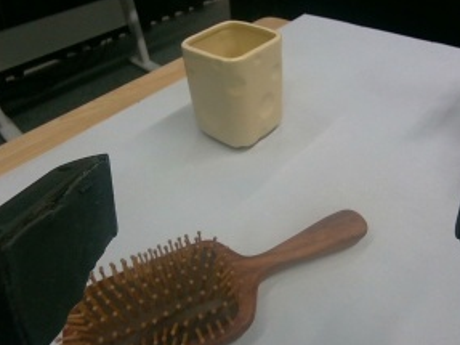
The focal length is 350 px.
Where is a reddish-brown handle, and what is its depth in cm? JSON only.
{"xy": [342, 228], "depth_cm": 28.2}
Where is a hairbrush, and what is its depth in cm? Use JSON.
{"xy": [173, 300], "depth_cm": 23.3}
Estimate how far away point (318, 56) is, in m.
0.553
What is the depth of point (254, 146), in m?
0.397
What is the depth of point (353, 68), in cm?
51.9
